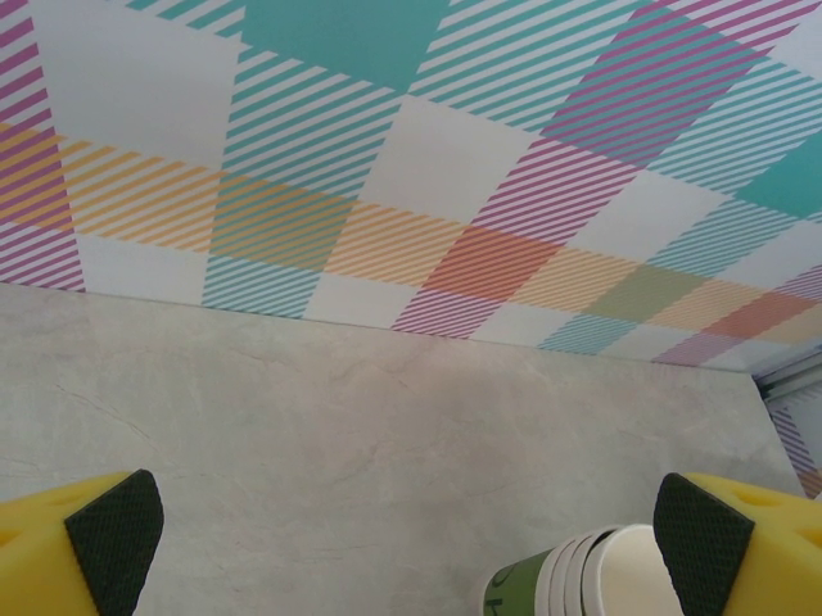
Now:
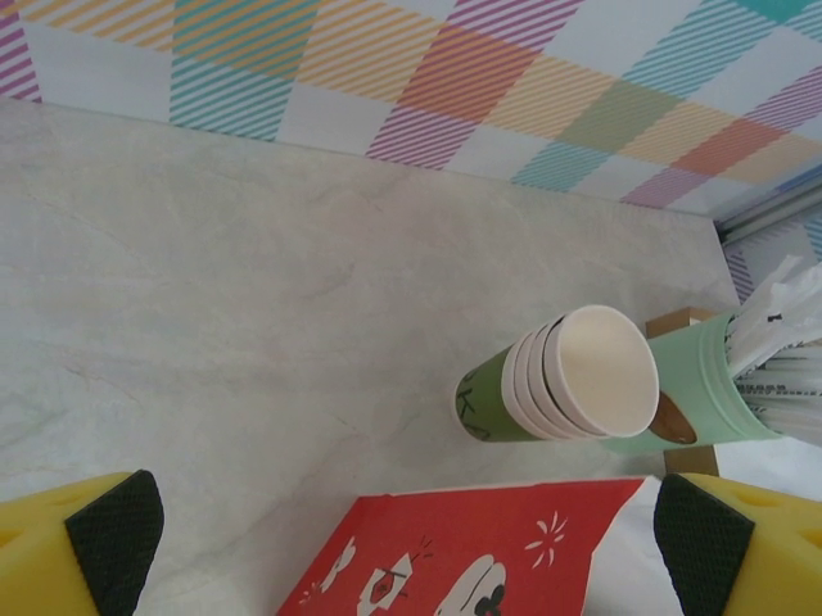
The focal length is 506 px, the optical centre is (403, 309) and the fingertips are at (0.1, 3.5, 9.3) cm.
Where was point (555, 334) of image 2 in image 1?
[596, 555]
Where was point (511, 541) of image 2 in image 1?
out of view
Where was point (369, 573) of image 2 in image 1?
out of view
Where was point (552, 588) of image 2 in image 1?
out of view
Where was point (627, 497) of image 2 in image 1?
out of view
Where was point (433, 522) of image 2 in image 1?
out of view
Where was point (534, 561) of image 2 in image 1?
out of view
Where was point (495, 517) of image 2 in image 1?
out of view
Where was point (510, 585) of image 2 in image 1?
out of view
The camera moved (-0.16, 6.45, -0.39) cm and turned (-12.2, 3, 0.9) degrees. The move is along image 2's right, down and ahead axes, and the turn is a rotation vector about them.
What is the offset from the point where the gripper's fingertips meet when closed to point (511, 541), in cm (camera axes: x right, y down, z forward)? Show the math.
Same point in image 1: out of view, so can't triangulate
Depth ≈ 18.9 cm
Right of the camera = (x − centre x) × depth ÷ focal length = (511 − 403) × 18.9 ÷ 506 = 4.0 cm
Down from the camera = (y − centre y) × depth ÷ focal length = (541 − 309) × 18.9 ÷ 506 = 8.7 cm
From the fingertips = (right, down, depth) − fingertips = (4.0, 8.7, 18.9) − (0.1, 3.5, 9.3) = (3.9, 5.2, 9.6) cm
Between the fingers? no
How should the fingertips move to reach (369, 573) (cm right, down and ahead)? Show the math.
Same point in image 1: out of view, so can't triangulate
Depth ≈ 26.4 cm
Right of the camera = (x − centre x) × depth ÷ focal length = (369 − 403) × 26.4 ÷ 506 = -1.8 cm
Down from the camera = (y − centre y) × depth ÷ focal length = (573 − 309) × 26.4 ÷ 506 = 13.8 cm
From the fingertips = (right, down, depth) − fingertips = (-1.8, 13.8, 26.4) − (0.1, 3.5, 9.3) = (-1.9, 10.3, 17.1) cm
Between the fingers? no
